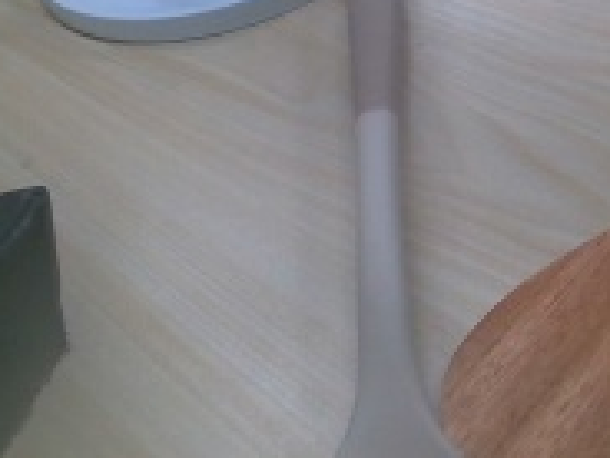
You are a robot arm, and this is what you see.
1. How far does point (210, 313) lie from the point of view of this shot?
22 cm
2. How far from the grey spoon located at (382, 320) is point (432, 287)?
2 cm
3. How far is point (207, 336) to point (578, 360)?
10 cm
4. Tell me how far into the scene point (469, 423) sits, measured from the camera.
18 cm
